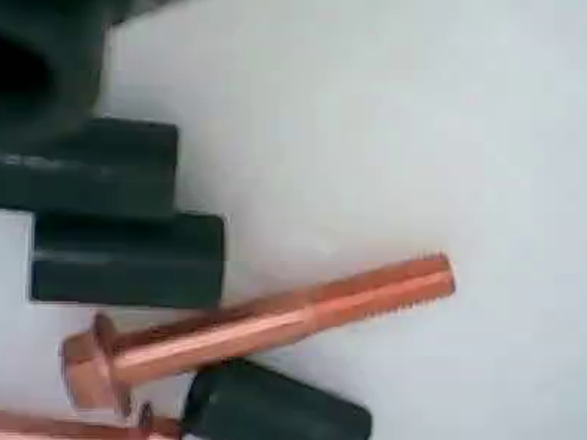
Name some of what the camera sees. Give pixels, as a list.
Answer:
- black sleeve (78, 170)

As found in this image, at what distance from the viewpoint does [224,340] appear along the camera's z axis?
0.888ft

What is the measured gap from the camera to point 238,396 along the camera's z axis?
0.278 m

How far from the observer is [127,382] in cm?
26.5

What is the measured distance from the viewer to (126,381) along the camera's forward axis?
26.5 centimetres

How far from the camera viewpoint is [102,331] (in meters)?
0.268
